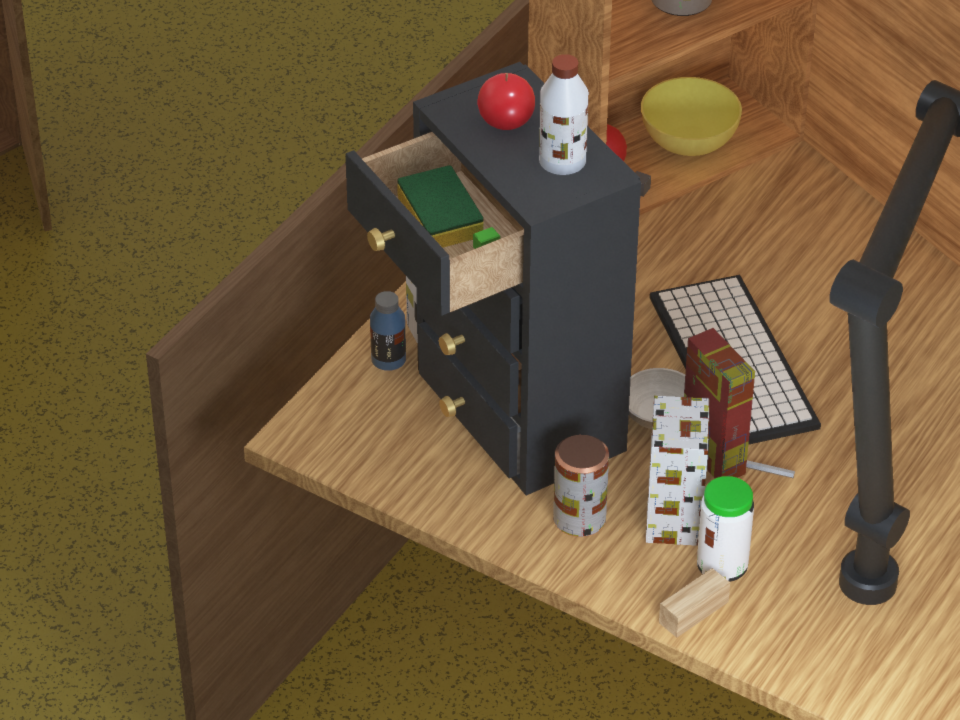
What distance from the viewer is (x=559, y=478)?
3494 mm

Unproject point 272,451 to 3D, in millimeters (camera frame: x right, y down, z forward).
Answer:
(-266, 117, 3657)

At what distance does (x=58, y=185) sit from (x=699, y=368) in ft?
6.482

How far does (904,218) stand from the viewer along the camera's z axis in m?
3.203

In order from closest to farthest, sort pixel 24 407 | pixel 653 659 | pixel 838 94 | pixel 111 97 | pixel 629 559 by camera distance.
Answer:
pixel 629 559
pixel 838 94
pixel 653 659
pixel 24 407
pixel 111 97

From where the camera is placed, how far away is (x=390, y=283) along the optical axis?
4.143 meters

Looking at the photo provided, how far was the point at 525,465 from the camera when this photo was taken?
11.700 ft

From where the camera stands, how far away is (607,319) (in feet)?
11.391

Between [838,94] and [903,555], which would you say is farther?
[838,94]

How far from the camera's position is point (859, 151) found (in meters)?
4.003

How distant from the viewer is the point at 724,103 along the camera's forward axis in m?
4.099

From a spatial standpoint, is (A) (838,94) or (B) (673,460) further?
(A) (838,94)

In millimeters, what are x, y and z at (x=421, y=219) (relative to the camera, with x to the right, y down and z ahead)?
(-70, -168, 3414)

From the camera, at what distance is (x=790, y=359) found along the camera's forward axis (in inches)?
148.93

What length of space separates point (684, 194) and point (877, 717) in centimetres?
96.2

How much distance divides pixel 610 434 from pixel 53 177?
6.237 feet

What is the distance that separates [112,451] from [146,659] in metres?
0.458
